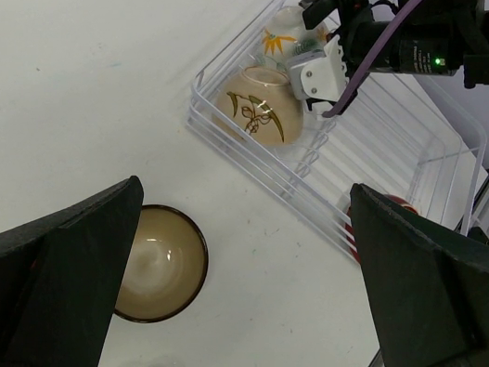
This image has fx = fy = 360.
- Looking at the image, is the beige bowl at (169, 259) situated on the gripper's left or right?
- Left
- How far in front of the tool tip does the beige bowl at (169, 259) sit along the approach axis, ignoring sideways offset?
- About 7.9 centimeters
